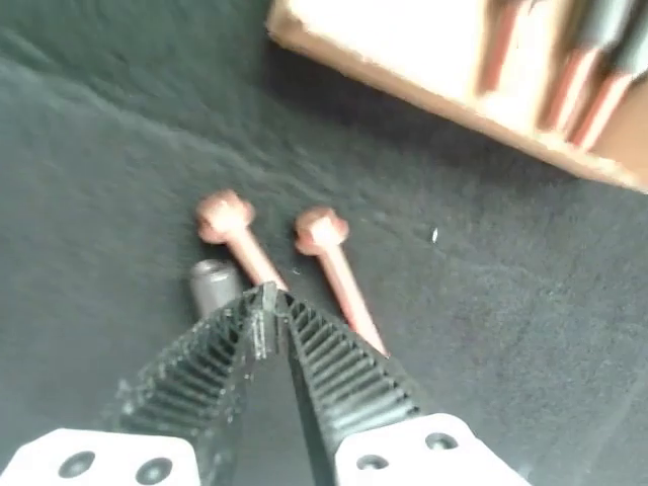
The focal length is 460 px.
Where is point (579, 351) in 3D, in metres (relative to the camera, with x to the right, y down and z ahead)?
(0.116, 0.051, 0.203)

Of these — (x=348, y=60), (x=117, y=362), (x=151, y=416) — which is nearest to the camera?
(x=151, y=416)

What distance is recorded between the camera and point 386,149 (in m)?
0.156

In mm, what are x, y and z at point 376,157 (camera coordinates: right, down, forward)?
(21, -27, 156)

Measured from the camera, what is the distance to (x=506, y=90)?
15.3cm

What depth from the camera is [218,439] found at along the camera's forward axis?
0.081 meters

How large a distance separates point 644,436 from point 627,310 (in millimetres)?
80

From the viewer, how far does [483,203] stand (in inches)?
6.68

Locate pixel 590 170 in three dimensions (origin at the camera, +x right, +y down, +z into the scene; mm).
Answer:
(95, -22, 158)

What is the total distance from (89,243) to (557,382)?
0.200m

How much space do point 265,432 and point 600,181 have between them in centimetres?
16.4

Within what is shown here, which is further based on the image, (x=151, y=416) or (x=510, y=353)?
(x=510, y=353)

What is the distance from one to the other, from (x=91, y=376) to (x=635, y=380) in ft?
0.777

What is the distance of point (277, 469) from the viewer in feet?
0.638

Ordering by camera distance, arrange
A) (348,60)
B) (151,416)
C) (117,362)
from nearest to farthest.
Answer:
(151,416), (348,60), (117,362)

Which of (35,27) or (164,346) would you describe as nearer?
(35,27)

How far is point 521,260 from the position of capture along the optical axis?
18.2 cm

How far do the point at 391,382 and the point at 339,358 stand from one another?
12mm

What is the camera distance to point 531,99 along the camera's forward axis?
0.159m

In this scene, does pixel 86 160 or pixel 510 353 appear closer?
pixel 86 160

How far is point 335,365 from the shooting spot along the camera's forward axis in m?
0.097

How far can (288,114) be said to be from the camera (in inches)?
5.87

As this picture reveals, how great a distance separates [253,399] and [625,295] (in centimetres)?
16.3
